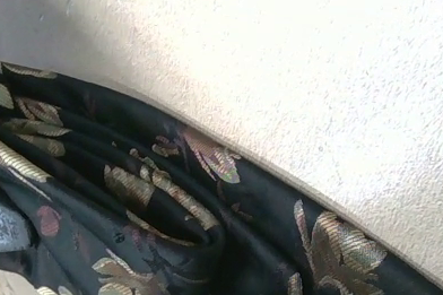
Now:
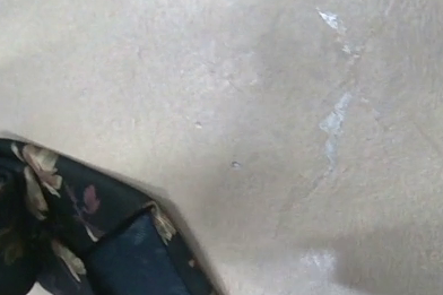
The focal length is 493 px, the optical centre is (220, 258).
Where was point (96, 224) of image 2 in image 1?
moved
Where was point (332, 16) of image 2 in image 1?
out of view
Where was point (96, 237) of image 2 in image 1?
moved
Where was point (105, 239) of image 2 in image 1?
moved
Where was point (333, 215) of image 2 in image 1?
out of view
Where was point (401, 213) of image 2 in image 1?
out of view
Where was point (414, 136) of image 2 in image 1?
out of view
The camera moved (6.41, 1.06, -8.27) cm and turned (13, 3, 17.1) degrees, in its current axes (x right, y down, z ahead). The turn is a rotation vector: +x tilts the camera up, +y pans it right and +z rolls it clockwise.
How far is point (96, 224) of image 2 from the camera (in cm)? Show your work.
Same point in image 1: it moved, so can't triangulate
Depth by eye: about 20.1 cm
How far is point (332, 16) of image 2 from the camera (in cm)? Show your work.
Same point in image 1: out of view, so can't triangulate
Depth by eye: about 12.9 cm
